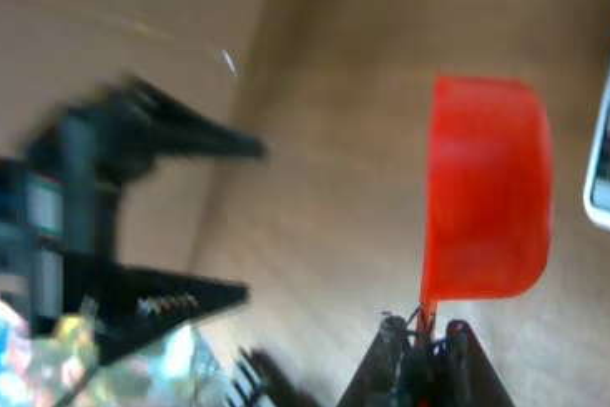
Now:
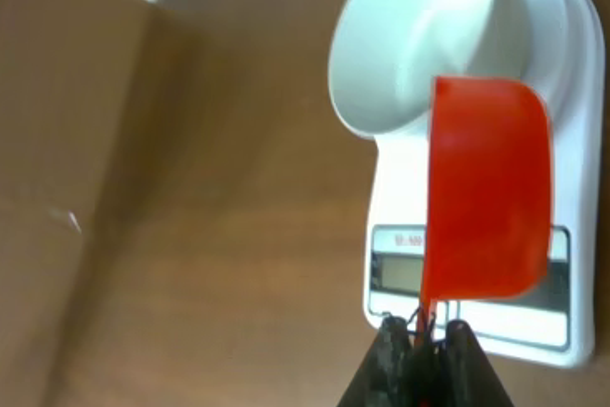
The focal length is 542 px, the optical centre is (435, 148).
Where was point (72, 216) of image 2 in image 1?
[227, 58]
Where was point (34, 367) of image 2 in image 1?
[191, 194]
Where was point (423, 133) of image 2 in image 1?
out of view
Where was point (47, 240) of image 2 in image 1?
[204, 77]
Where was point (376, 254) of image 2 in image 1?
out of view
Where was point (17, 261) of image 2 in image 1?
[179, 94]
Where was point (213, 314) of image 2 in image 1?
[372, 173]
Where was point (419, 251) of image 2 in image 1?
out of view
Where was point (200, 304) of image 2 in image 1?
[357, 161]
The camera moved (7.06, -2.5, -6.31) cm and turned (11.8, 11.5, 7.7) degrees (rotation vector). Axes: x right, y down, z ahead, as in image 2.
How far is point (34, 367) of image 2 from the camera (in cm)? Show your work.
Match in image 1: (191, 194)
Lens distortion: too large to triangulate
Depth ≈ 81.4 cm
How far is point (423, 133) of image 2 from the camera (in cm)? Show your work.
Match in image 1: out of view, so can't triangulate
Depth ≈ 25.9 cm
